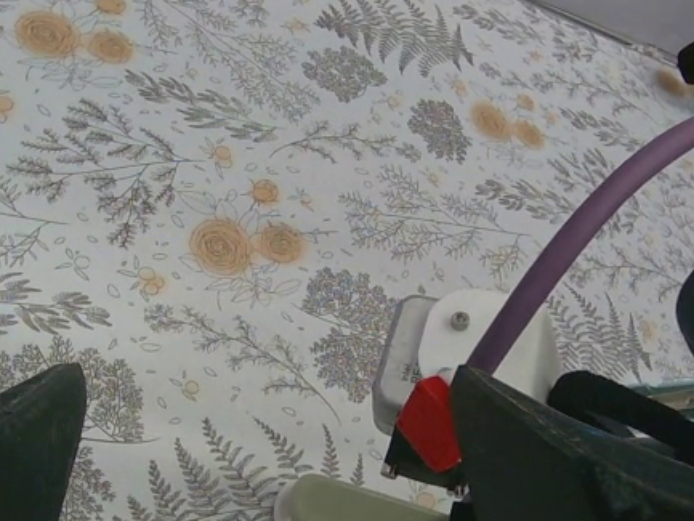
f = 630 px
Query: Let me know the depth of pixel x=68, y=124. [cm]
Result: It's 37.7 centimetres away.
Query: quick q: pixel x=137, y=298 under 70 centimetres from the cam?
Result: Yes
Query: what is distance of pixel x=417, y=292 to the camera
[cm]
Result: Estimated at 44.3 centimetres.
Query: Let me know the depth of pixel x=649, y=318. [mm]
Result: Somewhere near 544 millimetres.
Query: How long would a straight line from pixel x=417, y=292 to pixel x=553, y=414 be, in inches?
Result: Around 13.0 inches.
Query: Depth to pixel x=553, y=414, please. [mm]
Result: 114 millimetres from the camera.
